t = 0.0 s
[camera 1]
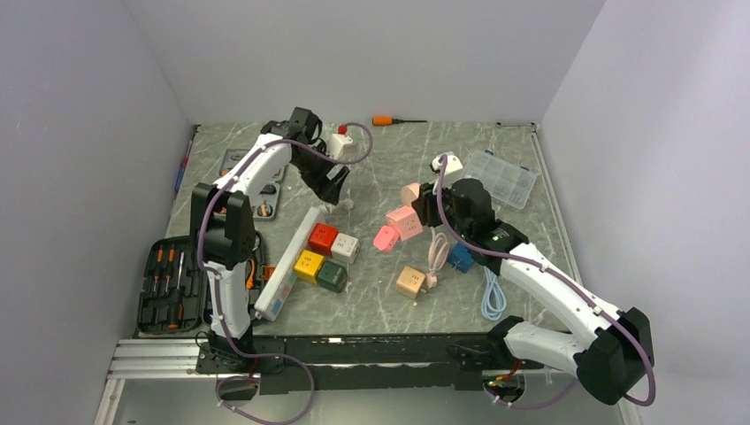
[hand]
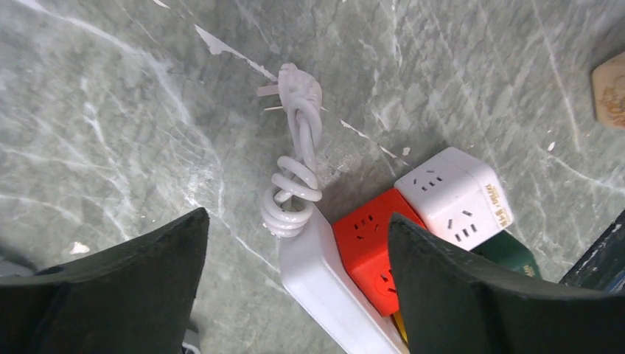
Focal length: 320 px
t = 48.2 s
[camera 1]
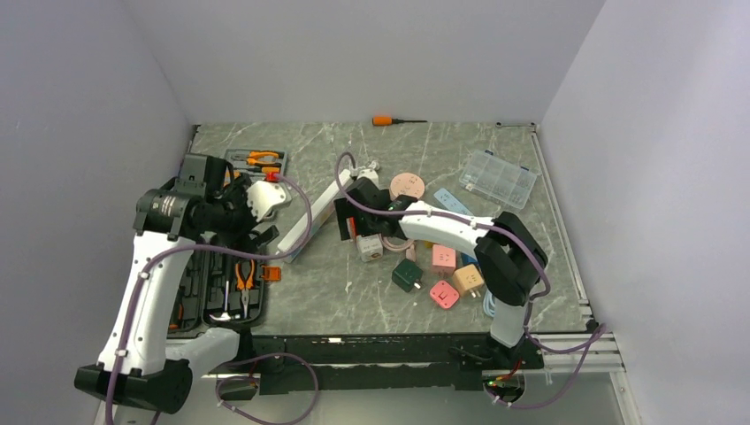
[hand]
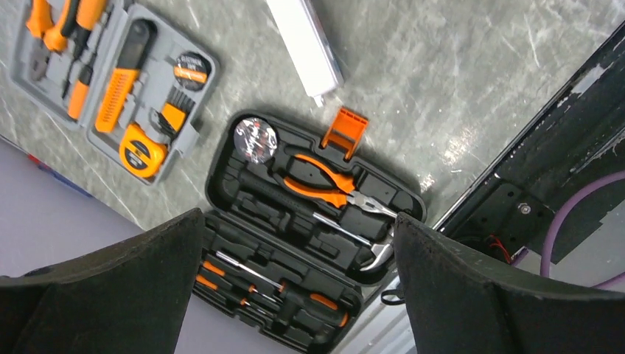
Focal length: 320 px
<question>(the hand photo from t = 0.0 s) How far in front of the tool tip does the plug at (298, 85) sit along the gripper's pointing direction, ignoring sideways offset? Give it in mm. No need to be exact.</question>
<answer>85 mm</answer>
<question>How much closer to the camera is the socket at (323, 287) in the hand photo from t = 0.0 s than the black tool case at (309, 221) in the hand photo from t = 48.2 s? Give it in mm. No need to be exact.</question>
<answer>227 mm</answer>
